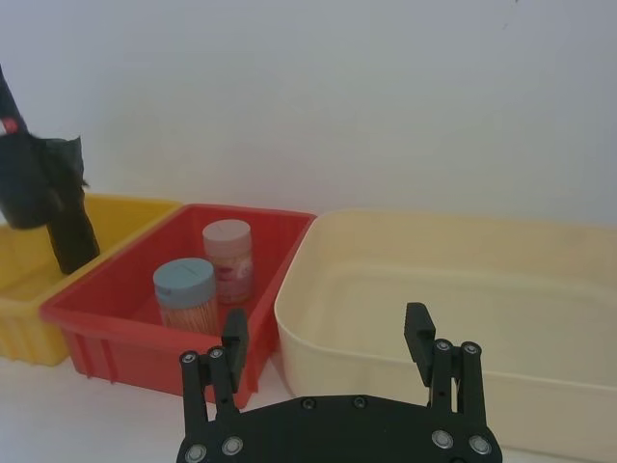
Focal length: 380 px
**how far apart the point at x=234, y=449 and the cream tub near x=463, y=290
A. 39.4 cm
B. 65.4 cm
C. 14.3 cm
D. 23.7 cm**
A

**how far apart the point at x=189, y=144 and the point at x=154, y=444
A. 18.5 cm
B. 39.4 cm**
B

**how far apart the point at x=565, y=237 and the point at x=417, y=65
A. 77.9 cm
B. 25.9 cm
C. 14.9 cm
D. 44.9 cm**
B

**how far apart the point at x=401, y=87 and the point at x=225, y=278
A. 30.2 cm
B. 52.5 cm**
A

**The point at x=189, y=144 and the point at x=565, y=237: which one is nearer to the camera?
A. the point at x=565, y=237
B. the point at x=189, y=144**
A

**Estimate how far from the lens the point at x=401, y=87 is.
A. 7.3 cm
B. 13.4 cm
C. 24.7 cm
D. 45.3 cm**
D

